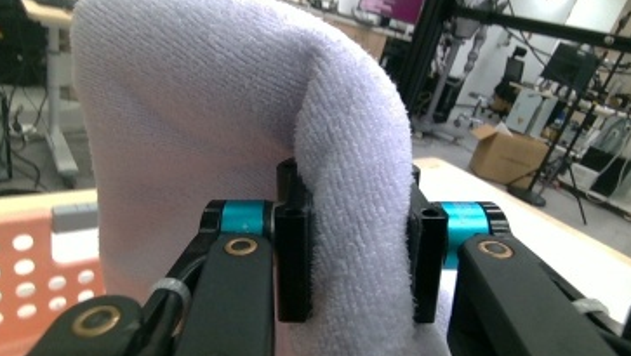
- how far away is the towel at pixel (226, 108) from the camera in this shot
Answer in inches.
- That's 3.5 inches.
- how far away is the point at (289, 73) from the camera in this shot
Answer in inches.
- That's 3.4 inches.
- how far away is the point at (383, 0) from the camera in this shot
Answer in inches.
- That's 141.4 inches.
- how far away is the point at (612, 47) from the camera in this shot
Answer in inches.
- That's 41.1 inches.
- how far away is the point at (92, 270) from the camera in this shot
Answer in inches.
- That's 9.2 inches.
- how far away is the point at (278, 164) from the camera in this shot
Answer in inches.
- That's 3.6 inches.
